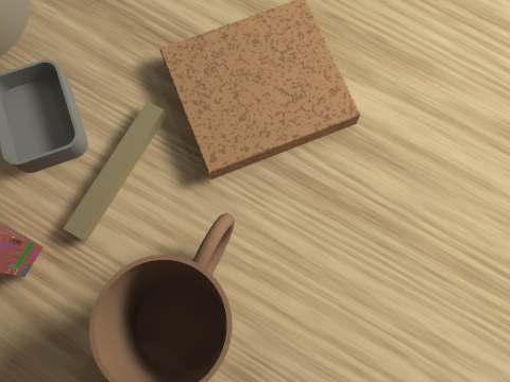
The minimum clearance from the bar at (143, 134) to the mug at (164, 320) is 0.06 metres.
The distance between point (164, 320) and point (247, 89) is 0.19 metres.
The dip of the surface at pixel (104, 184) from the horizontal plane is 0 degrees.
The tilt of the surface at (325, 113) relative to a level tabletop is 0 degrees.
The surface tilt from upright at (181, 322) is 90 degrees.
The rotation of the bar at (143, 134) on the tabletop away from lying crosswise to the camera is 61 degrees.
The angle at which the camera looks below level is 76 degrees.
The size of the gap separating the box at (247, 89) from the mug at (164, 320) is 0.04 metres.
